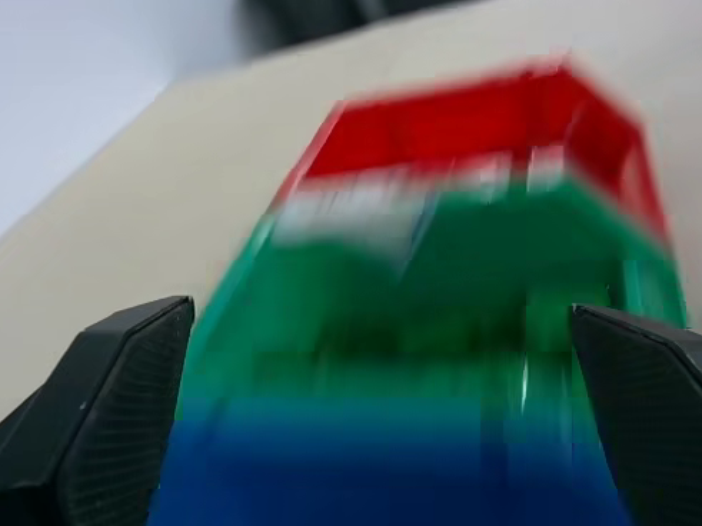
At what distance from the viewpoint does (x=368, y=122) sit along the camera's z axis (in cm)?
32.6

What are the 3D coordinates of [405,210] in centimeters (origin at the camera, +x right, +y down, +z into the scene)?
(2.1, -2.0, 22.3)

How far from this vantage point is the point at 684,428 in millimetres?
69

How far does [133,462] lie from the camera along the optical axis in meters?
0.072

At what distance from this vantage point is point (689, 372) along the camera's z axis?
7.0 centimetres

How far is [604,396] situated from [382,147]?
255 mm

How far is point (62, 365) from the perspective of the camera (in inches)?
2.72

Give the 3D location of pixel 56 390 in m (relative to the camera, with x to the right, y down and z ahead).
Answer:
(-0.035, 0.015, 0.065)

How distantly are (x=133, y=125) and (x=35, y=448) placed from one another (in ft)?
2.474

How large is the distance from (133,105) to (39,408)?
0.753m

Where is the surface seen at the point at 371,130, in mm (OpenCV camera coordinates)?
(11, -76, 327)

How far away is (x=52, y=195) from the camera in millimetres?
631

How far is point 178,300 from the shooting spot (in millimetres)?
96

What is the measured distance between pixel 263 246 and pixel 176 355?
0.470 feet

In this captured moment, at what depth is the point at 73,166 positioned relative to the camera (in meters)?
0.656

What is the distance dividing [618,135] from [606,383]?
236 millimetres

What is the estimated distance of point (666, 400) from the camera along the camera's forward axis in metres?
0.073

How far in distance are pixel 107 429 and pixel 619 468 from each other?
0.072 metres
